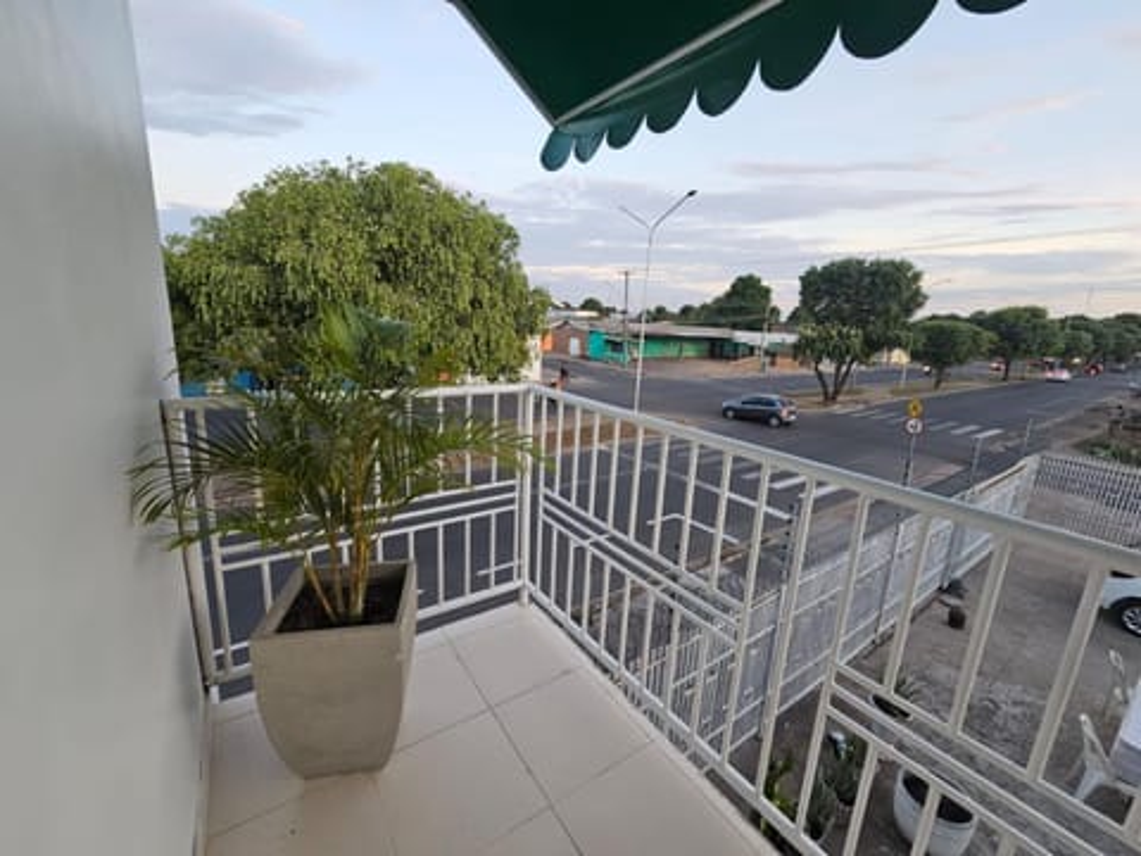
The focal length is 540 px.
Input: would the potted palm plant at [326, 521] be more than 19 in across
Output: yes
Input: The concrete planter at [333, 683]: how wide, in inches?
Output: That'd be about 14.6 in.
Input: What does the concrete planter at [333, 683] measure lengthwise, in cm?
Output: Looks like 52.3 cm.
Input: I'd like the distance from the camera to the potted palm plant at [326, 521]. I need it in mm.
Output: Roughly 1230 mm from the viewpoint.
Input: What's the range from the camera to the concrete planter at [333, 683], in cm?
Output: It's about 122.1 cm away.
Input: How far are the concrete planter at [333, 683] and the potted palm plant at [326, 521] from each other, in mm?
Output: ~363 mm
